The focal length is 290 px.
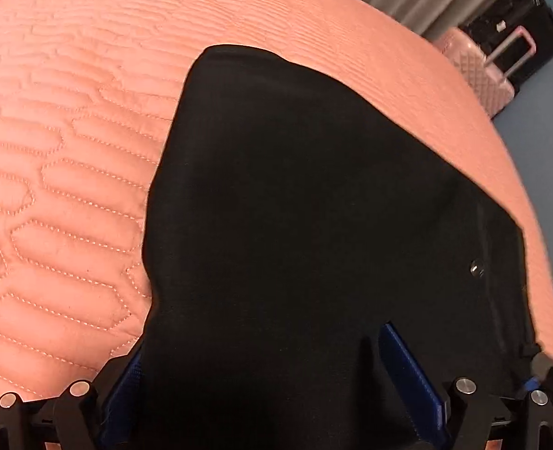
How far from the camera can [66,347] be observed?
0.080 m

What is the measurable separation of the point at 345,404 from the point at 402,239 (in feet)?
0.360

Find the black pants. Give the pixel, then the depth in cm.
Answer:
(312, 233), 14.6 cm

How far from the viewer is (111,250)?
4.20 inches

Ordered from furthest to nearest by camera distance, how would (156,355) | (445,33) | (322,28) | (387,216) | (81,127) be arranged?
(445,33) > (322,28) > (387,216) > (81,127) > (156,355)

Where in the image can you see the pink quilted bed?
(15, 167)

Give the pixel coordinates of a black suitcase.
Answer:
(519,26)

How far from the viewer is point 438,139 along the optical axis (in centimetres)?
33.0

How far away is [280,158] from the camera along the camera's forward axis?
0.161 m

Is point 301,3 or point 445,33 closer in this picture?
point 301,3

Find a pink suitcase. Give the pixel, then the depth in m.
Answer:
(486, 69), 0.956 m

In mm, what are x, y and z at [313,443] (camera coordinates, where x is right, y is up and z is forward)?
(16, -89, 95)

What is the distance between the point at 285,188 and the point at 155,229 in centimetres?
7.0

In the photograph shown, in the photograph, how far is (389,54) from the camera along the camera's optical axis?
46.5 centimetres

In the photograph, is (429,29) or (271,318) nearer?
(271,318)

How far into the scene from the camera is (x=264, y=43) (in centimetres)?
25.7

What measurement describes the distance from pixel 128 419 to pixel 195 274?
61 mm

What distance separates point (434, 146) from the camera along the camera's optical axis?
1.011 feet

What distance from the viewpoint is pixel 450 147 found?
1.116 feet

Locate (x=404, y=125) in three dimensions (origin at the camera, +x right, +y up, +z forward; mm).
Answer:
(144, 115, 294)

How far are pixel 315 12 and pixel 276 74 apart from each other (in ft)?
1.155
